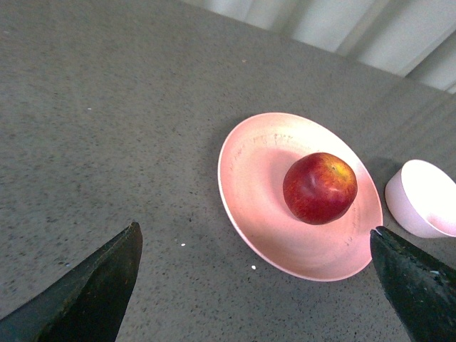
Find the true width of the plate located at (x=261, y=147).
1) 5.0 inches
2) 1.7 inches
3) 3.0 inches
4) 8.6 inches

4

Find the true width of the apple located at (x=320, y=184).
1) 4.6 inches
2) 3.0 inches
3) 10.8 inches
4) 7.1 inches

2

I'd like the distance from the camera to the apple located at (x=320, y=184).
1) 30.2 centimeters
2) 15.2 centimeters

1

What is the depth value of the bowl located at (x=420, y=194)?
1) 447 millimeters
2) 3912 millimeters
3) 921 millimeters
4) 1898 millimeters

1

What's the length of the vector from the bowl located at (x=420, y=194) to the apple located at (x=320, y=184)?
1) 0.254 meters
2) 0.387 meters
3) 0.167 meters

1

